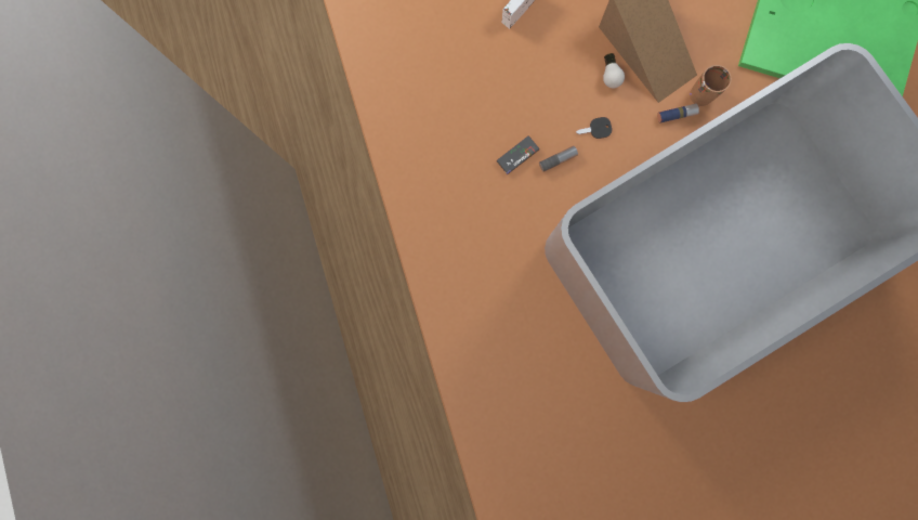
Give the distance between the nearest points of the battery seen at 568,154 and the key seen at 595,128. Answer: 2 centimetres
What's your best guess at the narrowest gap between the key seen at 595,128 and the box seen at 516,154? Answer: 5 centimetres
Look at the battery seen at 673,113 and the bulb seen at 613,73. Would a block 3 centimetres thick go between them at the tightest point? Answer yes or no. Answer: yes
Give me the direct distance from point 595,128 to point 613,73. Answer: 7 centimetres
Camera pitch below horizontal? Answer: 83 degrees
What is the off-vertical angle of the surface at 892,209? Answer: 0 degrees
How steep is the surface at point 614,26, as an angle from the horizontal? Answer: 90 degrees
